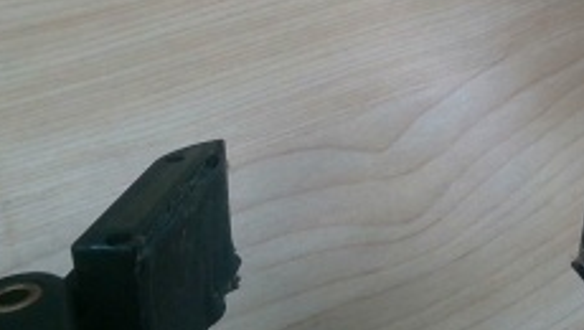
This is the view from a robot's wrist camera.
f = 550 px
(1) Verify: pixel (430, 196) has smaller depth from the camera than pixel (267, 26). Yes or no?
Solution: Yes
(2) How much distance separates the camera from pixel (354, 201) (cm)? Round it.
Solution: The camera depth at pixel (354, 201) is 17 centimeters.
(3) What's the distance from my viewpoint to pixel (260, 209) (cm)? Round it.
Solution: The depth of pixel (260, 209) is 17 centimeters.
